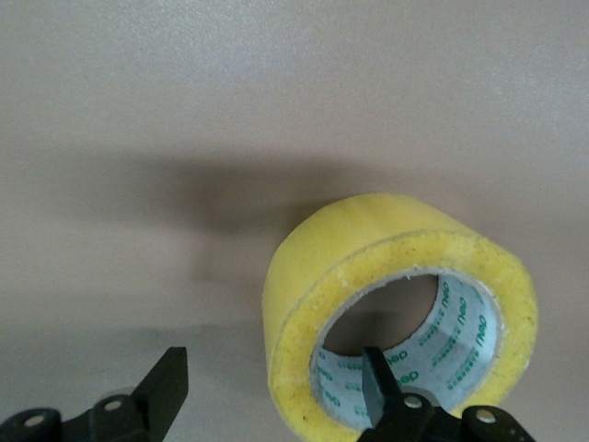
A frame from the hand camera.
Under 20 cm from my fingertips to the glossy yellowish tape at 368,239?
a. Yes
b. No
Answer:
a.
